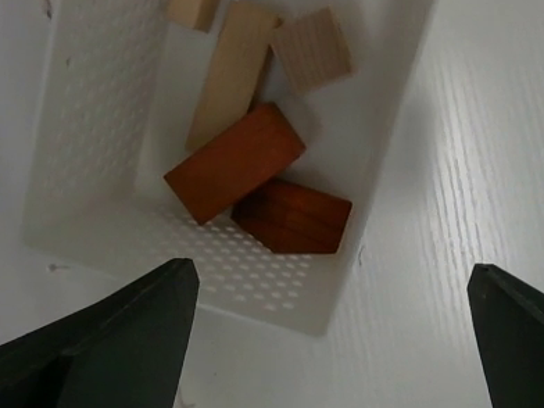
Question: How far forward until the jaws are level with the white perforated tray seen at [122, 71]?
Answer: Approx. 11.6 centimeters.

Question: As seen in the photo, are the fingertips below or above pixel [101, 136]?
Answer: Below.

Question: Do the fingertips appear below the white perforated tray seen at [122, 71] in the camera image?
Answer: Yes.

